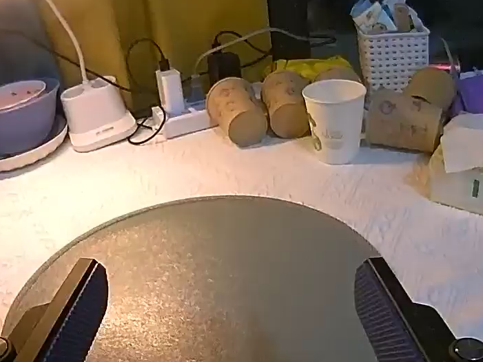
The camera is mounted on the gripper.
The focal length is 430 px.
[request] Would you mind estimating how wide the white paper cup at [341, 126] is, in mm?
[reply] Something like 59 mm.
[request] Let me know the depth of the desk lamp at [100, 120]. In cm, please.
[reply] Around 63.2 cm.
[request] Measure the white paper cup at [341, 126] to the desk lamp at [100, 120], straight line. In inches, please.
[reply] About 14.4 in.
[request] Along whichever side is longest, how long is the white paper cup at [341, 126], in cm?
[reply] Around 10.3 cm long.
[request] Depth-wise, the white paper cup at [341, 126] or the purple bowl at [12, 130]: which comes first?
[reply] The white paper cup, by the look of it.
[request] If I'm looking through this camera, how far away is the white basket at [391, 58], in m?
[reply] 0.561 m, roughly.
